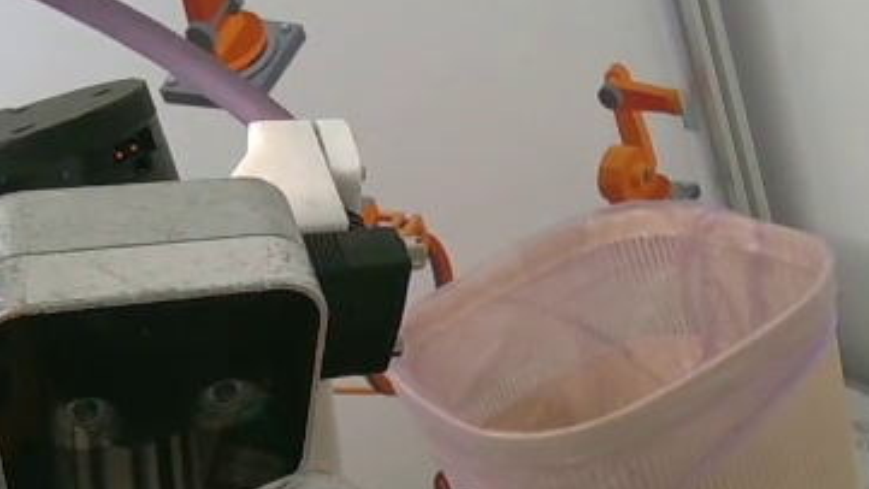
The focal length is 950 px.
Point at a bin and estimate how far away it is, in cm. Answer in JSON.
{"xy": [634, 369], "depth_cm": 74.0}
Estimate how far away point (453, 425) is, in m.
0.528
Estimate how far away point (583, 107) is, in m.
0.857
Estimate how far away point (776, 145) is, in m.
0.930
